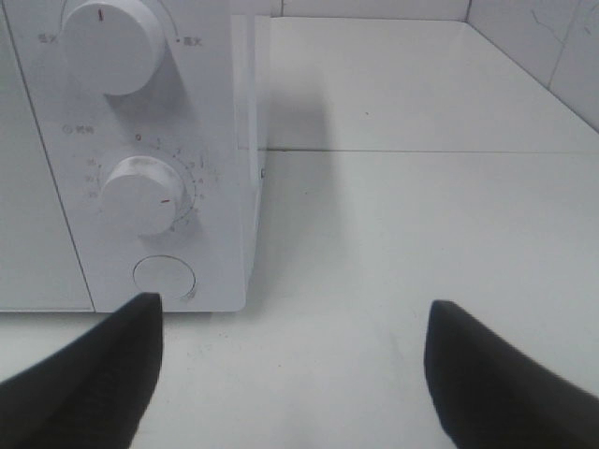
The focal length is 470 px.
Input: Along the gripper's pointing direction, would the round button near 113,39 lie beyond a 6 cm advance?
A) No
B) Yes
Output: B
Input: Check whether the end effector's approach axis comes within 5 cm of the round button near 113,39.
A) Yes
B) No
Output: B
